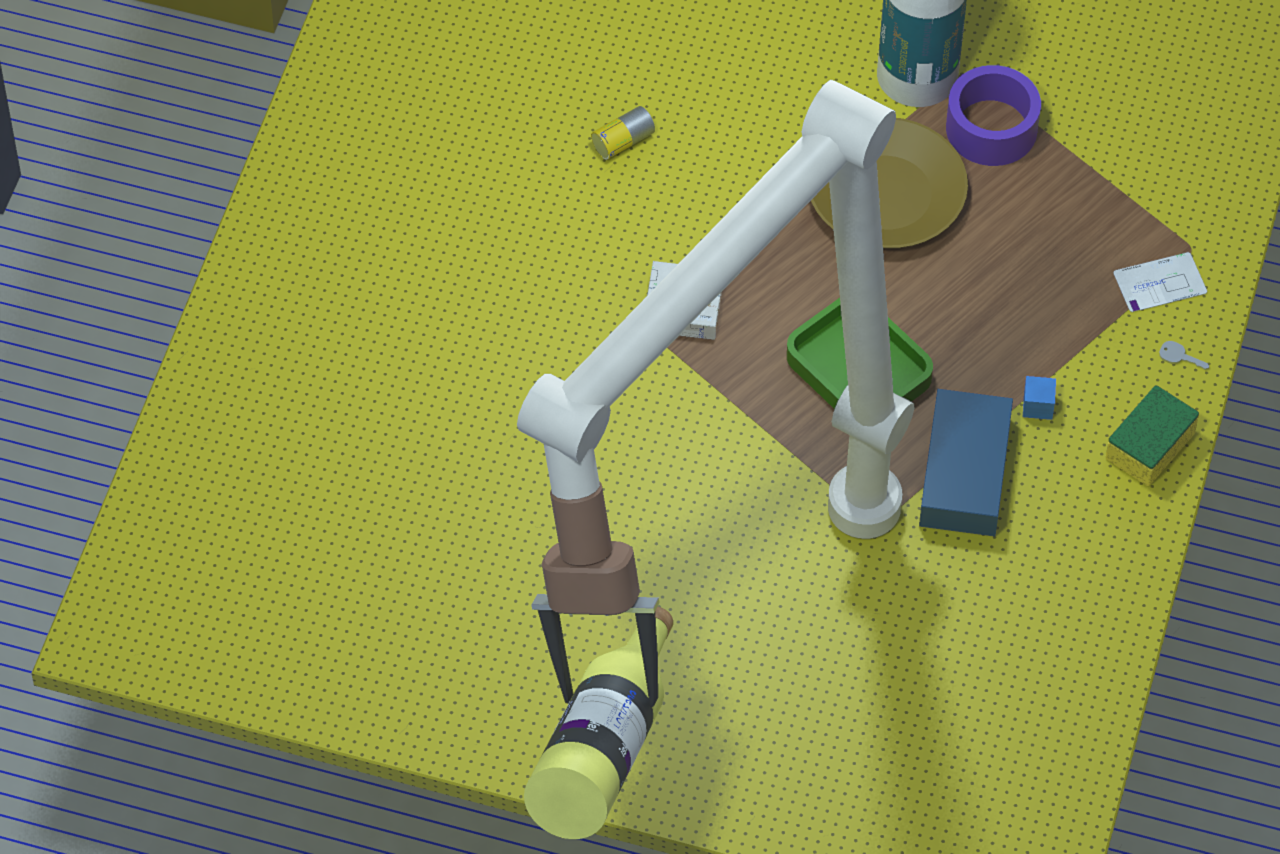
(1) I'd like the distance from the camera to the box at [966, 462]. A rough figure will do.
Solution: around 4.6 m
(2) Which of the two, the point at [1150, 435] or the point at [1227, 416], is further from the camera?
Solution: the point at [1227, 416]
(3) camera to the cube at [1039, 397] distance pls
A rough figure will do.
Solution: around 4.6 m
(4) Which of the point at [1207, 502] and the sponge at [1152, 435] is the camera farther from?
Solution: the point at [1207, 502]
